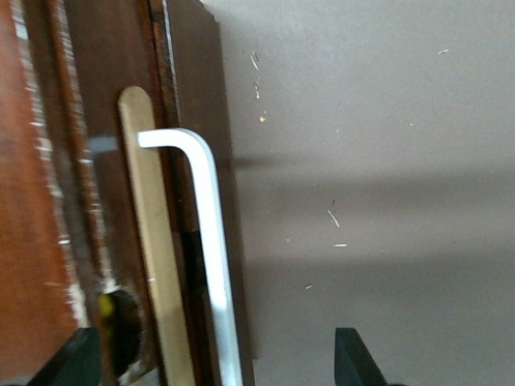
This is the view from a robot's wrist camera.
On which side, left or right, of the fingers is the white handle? Left
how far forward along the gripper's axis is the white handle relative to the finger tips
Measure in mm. 23 millimeters
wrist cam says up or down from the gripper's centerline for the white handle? Up
